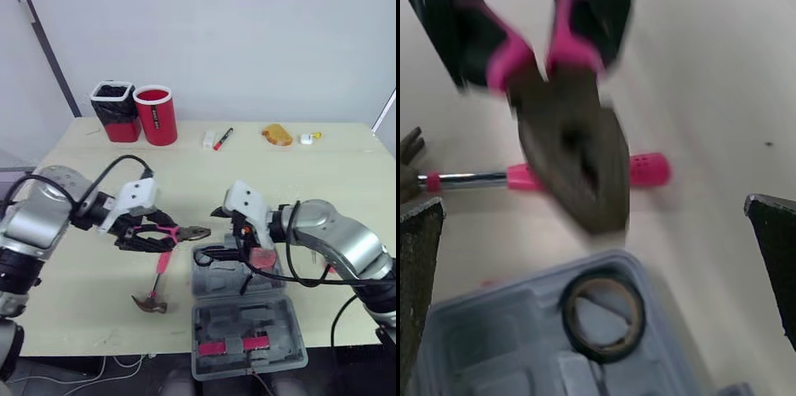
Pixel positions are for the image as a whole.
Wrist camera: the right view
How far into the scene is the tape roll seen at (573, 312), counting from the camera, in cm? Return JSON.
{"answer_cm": 22.4}
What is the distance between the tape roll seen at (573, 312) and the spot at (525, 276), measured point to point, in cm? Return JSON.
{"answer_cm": 3.1}
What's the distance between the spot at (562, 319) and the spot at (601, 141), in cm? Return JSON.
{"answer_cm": 12.8}
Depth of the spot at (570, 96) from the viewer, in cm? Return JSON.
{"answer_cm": 12.9}
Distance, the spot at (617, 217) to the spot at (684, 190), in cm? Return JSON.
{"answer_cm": 17.3}
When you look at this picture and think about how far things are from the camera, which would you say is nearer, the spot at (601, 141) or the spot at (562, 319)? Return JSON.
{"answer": "spot at (601, 141)"}
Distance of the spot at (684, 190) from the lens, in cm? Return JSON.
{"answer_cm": 28.1}
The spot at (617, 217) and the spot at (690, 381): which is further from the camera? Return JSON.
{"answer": "spot at (690, 381)"}
